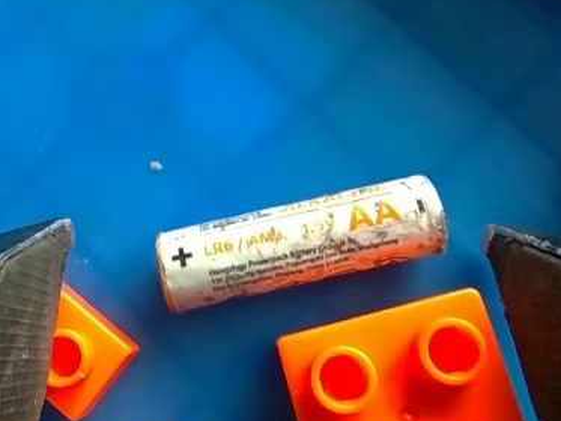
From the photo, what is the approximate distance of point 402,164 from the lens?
12.1cm

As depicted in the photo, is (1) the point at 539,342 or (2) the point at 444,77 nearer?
(1) the point at 539,342

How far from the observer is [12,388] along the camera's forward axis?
0.071 m

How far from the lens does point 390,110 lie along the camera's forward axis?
0.404 ft

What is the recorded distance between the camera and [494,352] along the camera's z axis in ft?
0.321

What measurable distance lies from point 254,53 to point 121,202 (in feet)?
0.137

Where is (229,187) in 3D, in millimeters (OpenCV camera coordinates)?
(-10, -5, 118)

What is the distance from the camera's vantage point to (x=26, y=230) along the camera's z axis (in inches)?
3.43

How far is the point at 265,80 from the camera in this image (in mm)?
123

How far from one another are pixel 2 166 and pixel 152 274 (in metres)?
0.039

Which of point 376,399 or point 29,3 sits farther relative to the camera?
point 29,3

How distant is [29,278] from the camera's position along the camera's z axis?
0.257 feet

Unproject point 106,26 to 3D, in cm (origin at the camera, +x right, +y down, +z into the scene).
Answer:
(-3.8, -4.0, 12.5)

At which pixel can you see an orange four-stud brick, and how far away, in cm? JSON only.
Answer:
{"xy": [414, 417], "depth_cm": 9.5}

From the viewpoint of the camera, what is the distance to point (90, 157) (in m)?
0.118

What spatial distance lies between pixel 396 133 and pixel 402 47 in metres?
0.019
